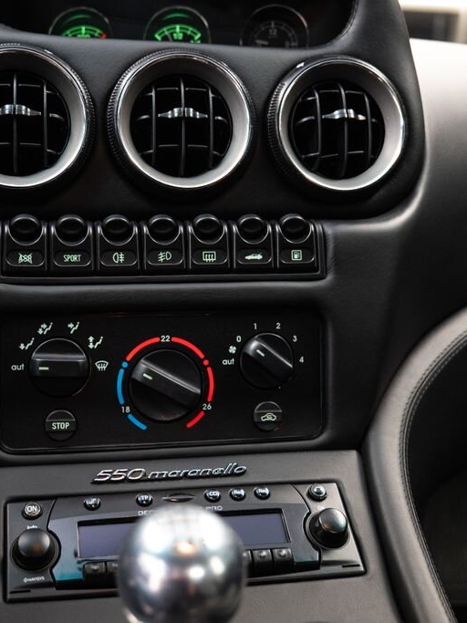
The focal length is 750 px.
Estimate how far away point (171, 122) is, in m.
0.449
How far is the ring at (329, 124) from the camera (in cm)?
47.7
